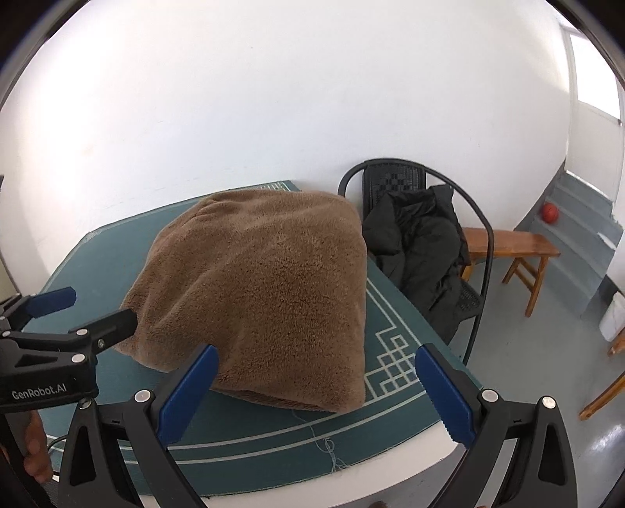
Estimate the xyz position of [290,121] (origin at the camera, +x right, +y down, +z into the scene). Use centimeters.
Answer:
(-8.3, -47.6, 66.2)

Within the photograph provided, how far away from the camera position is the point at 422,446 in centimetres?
16.2

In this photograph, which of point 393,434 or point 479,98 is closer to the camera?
point 393,434

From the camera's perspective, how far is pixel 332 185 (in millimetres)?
838

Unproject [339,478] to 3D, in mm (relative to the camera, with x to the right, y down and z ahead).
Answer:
(20, 173, 145)

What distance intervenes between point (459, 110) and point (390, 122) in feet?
1.338

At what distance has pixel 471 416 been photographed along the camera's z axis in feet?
0.181

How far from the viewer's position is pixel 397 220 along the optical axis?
750 millimetres

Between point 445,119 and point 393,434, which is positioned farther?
point 445,119

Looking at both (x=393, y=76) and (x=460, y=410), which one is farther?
(x=393, y=76)

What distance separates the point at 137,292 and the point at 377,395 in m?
0.253

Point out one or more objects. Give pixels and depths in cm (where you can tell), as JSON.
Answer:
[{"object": "dark jacket", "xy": [422, 250], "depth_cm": 66.4}, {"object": "wooden bench", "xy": [512, 242], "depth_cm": 81.6}, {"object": "black woven chair", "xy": [395, 182], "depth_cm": 82.0}, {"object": "red ball", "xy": [549, 213]}]

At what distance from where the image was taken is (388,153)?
2.670 ft

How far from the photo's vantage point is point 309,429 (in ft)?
0.589

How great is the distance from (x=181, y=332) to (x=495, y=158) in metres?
1.535

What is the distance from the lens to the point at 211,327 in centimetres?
17.3

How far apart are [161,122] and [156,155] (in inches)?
4.36

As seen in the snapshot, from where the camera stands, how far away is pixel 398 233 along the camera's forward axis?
0.687 meters
